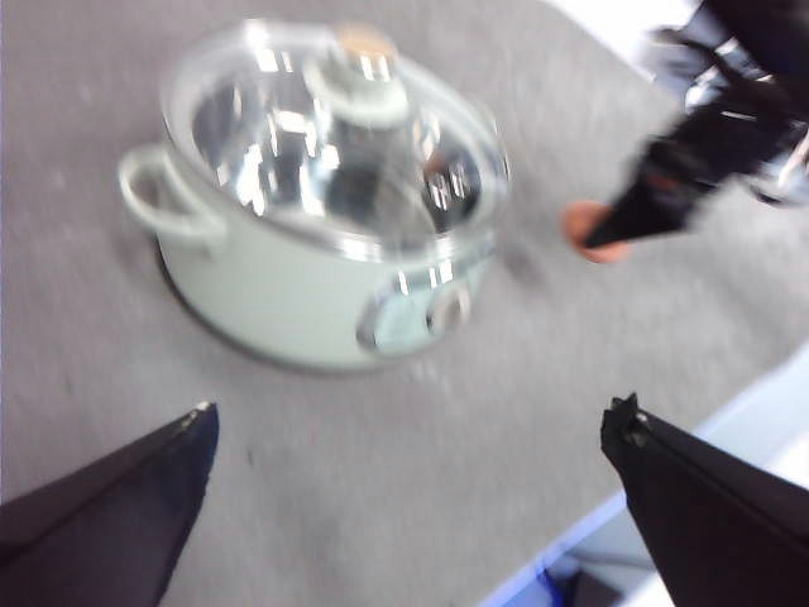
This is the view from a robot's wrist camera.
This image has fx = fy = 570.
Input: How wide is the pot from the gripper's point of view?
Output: 220 mm
